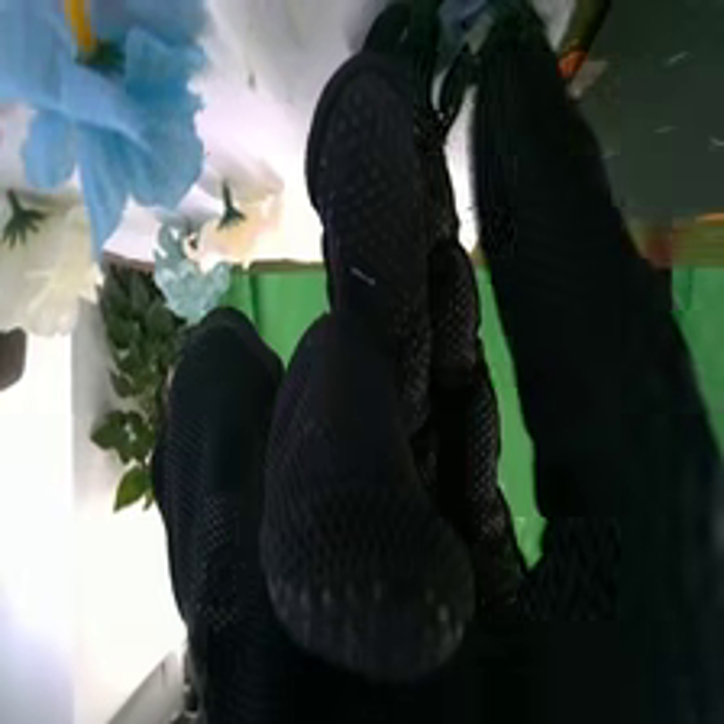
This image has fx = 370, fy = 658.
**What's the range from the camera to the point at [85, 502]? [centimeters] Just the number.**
243

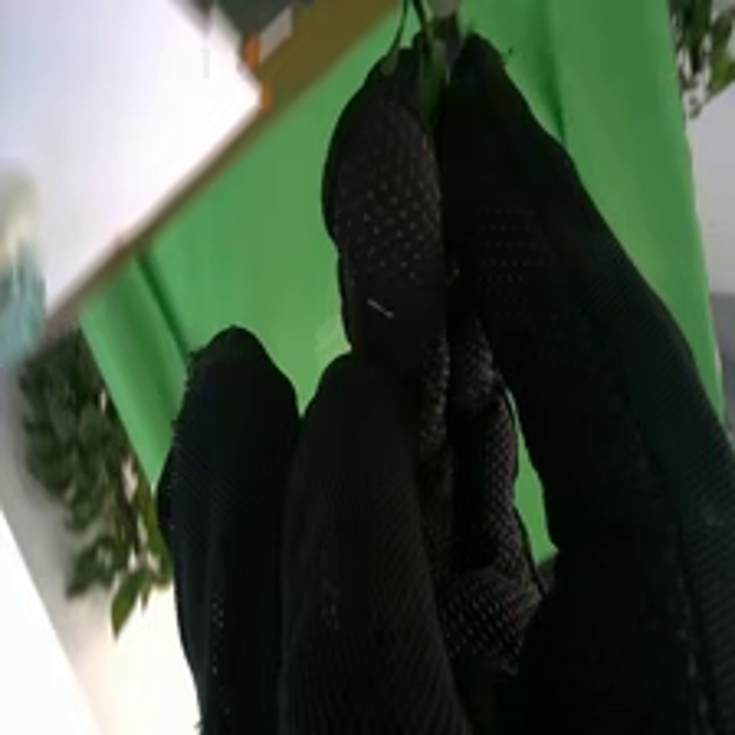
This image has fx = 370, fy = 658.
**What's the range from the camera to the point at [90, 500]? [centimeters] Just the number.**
251

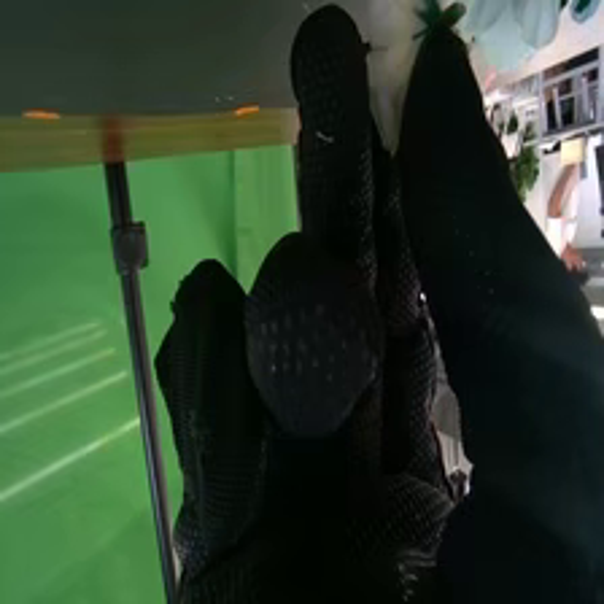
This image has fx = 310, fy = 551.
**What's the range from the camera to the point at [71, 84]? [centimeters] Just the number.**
18

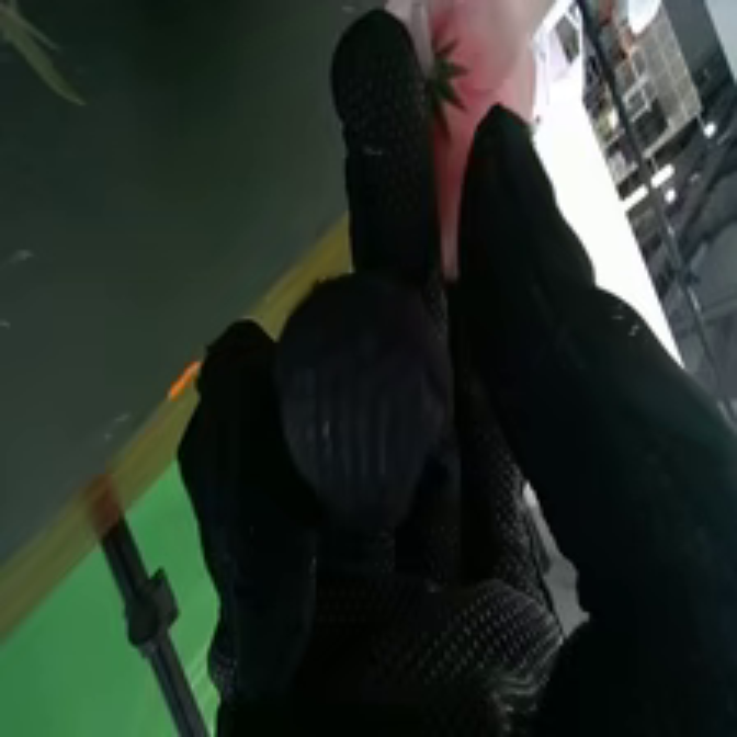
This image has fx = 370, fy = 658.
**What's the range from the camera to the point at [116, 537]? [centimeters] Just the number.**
33

